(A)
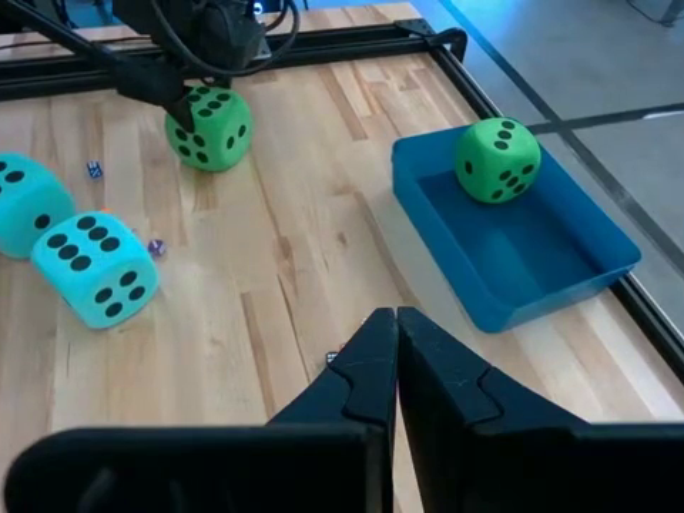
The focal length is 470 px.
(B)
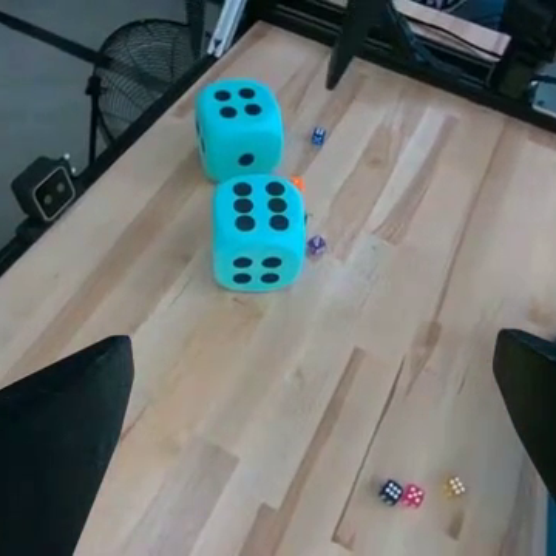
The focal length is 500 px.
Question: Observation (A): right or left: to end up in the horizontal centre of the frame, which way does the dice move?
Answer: right

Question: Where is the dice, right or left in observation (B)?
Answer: right

